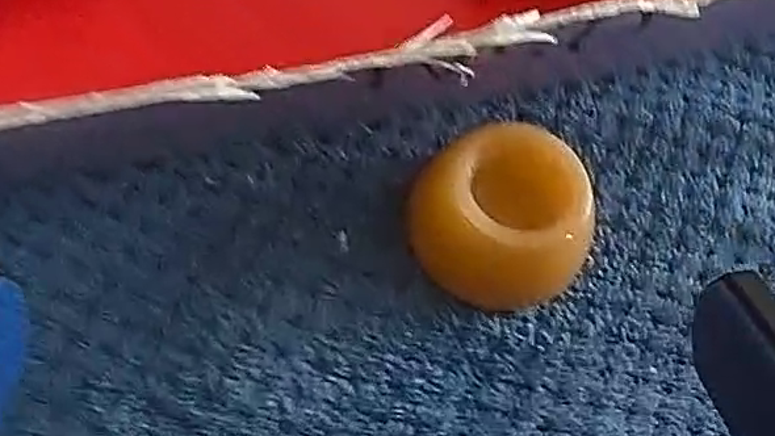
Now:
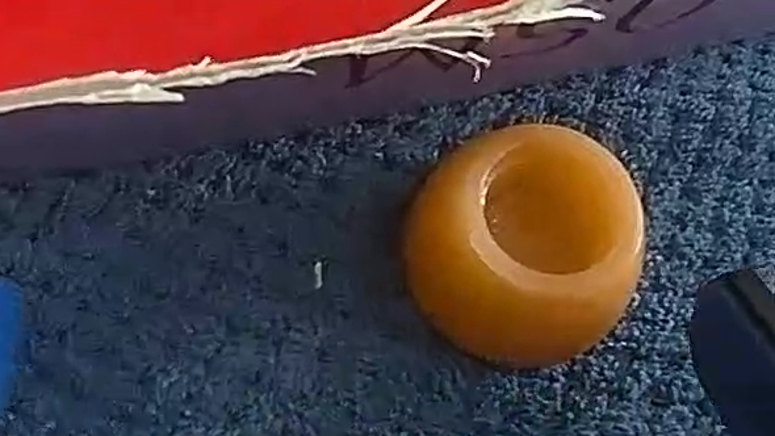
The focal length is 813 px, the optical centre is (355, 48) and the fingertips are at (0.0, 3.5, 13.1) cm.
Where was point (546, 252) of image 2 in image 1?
[519, 221]
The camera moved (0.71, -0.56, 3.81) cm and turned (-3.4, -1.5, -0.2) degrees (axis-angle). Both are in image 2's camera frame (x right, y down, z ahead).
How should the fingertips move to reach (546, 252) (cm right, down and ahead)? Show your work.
Same point in image 1: (519, 221)
Lens distortion: small
With the camera's turn undone = (519, 221) rotated by (3.4, 1.5, 0.2) degrees = (539, 173)
Parallax in y = 173 - 252 = -79 px
Pixels from centre = 173 - 48 = 125 px
Depth = (focal length * move down - pixels from centre * move ahead) / parallax = (813 * (-0.56) - 125 * 3.81) / (-79) = (-455.28 - 476.25) / (-79) = -931.53 / (-79) = 11.8 cm
Right of the camera ~ 2.9 cm
Down from the camera ~ 3.1 cm
From the fingertips = (right, down, depth) - fingertips = (2.9, 3.1, 11.8) - (0.0, 3.5, 13.1) = (2.9, -0.4, -1.3) cm
Would closing now pinch that exact spot? maybe
